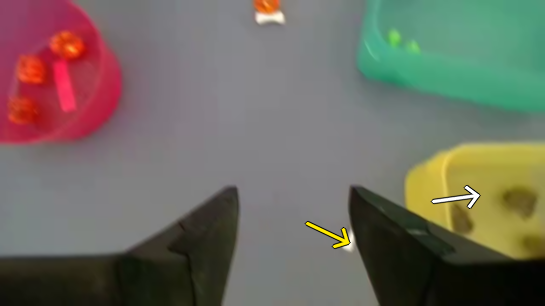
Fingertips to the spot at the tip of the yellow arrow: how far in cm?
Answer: The spot at the tip of the yellow arrow is 14.2 cm away.
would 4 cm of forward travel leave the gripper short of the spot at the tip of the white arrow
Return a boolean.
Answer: true
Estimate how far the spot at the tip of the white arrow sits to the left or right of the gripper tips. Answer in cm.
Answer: 16.3 cm right, more or less.
